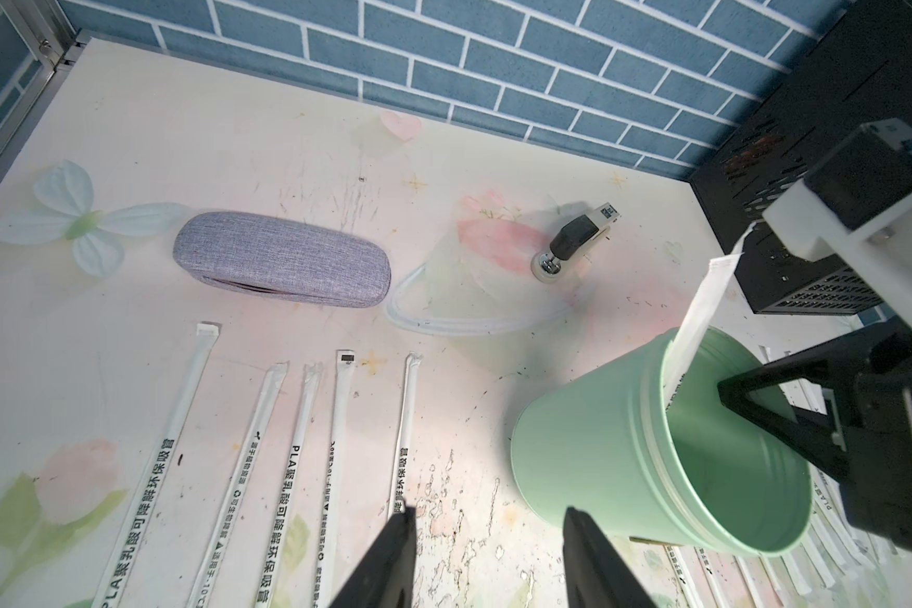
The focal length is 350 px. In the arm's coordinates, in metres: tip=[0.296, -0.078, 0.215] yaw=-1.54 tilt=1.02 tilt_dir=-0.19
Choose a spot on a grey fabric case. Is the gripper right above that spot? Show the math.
Grey fabric case: pixel (248, 253)
Where the gripper would land: (398, 524)
Gap right in the picture ≈ -0.143 m
Gap up in the picture ≈ 0.175 m
Picture right, in the arm's axes = (cos(yaw), sin(yaw)) = (cos(-1.54), sin(-1.54)) = (0.031, -1.000)
Picture up, in the arm's axes = (-sin(yaw), cos(yaw)) = (1.000, 0.031)
Move = gap right × picture right + gap up × picture up = -0.143 × (0.031, -1.000) + 0.175 × (1.000, 0.031) = (0.171, 0.148) m
New position = tip + move = (0.296, -0.078) + (0.171, 0.148) = (0.467, 0.070) m
Length of the move = √(0.171² + 0.148²) = 0.226 m
Lined up (within 0.02 m)? 0.226 ≥ 0.02, so no
